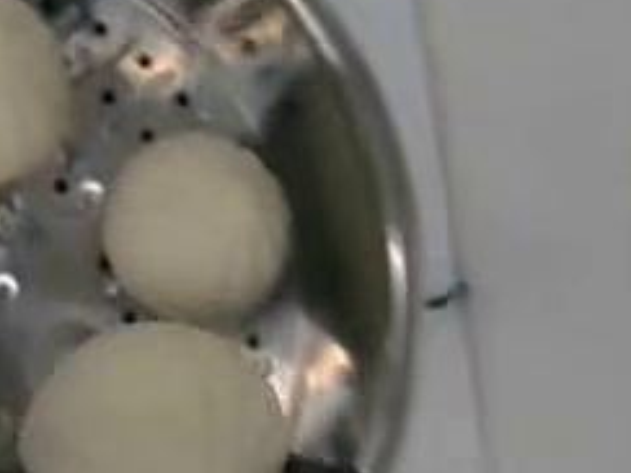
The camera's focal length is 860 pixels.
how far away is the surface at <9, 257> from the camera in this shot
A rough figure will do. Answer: 31 cm.
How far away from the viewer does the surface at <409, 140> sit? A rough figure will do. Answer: 61 cm.
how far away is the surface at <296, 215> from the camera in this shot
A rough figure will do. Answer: 34 cm.
